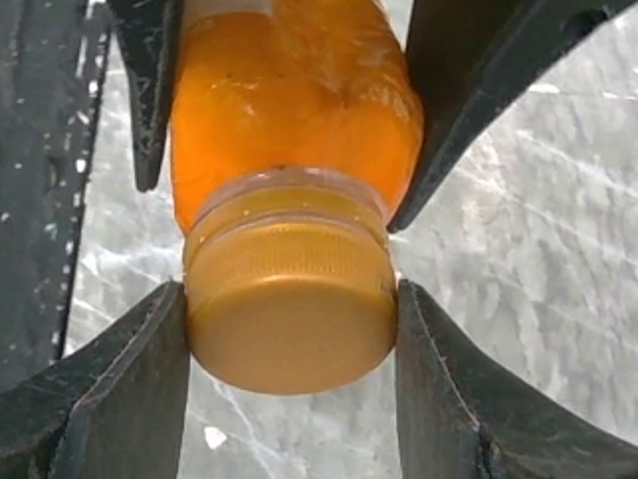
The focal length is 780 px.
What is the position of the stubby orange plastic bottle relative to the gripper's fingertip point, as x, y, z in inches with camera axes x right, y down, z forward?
[0.0, -1.4, 0.1]

